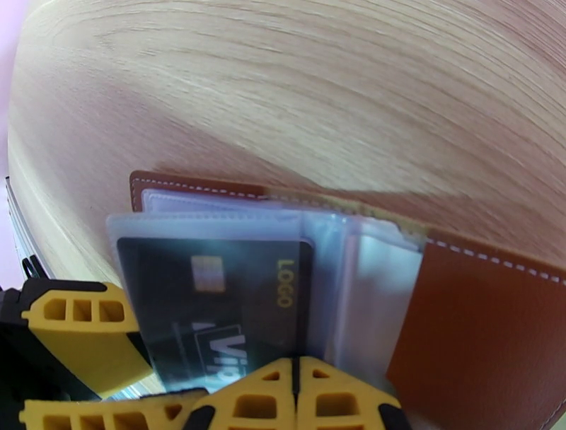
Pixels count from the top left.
Depth reading at the spot at 376,37?
=> 0.056 metres
distance from the brown card holder at 481,304 to the dark credit card at 212,296?
=> 0.071 metres
How far away from the viewer does the spot at 182,230 sit?
=> 0.071 metres
Estimate how far from the lens the dark credit card at 212,296 is.
=> 0.079 metres
Distance of the spot at 210,194 relative to the spot at 231,156?
=> 0.013 metres
If you measured from the camera, would the spot at 231,156 or the brown card holder at 481,304 be closer?
=> the brown card holder at 481,304
Determine the distance from the spot at 278,311 to the spot at 73,143.
=> 0.149 metres
